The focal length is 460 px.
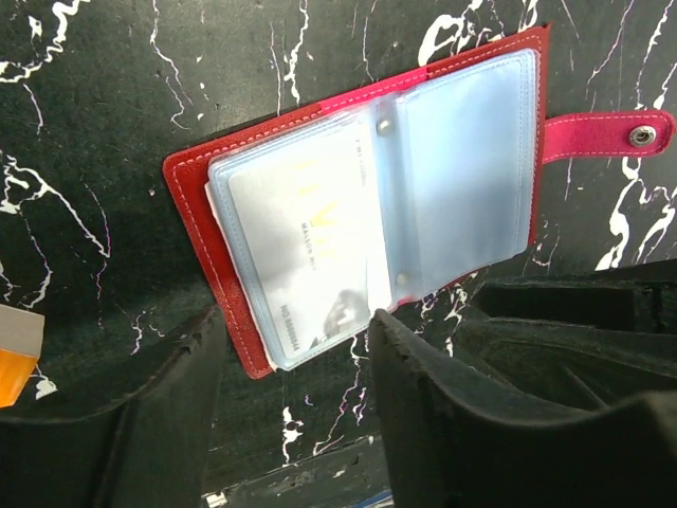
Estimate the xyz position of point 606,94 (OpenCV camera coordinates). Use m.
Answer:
(0.127, -0.076, 0.227)

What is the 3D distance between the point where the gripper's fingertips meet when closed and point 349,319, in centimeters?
5.4

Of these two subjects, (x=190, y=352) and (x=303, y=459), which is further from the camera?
(x=303, y=459)

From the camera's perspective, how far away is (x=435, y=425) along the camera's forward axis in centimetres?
7.1

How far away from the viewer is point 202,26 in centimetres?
13.2

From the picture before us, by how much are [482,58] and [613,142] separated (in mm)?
82

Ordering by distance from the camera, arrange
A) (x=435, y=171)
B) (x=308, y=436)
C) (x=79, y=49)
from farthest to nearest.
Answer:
1. (x=308, y=436)
2. (x=435, y=171)
3. (x=79, y=49)

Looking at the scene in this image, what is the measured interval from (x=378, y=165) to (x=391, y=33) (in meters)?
0.045

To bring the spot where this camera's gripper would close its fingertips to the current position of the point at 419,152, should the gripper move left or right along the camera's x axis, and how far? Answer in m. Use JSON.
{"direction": "right", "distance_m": 0.045}

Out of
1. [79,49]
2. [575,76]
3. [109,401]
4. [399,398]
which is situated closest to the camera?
[109,401]

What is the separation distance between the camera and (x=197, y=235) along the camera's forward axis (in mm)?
158

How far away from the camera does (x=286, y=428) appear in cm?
22.9

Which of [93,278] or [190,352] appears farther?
[93,278]

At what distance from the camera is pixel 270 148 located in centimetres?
14.7

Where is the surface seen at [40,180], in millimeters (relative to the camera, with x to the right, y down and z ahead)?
(-89, -22, 129)

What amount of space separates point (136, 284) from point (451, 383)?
119 millimetres

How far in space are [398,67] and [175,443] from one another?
14.4 centimetres

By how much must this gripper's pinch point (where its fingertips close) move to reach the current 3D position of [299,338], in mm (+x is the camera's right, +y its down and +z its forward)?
(-2, 15, 39)

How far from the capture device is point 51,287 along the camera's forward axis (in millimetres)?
144

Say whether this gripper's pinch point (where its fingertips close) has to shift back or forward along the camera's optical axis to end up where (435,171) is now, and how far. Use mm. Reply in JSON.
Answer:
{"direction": "forward", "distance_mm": 36}

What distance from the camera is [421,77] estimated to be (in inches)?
6.76

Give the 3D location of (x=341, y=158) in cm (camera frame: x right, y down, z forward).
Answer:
(0.1, -3.3, 16.0)

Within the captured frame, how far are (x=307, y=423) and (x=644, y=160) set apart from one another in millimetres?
234

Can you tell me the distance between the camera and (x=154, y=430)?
0.072m

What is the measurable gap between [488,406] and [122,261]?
128mm

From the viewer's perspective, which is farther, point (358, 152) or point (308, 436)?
point (308, 436)

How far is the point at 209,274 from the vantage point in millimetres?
166
